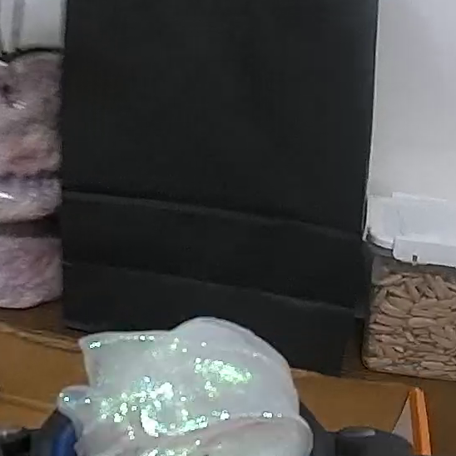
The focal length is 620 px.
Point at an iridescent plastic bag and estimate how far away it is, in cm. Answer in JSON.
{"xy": [192, 439], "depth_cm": 10.3}
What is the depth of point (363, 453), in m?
0.093
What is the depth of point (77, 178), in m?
0.513
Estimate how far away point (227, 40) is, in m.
0.434
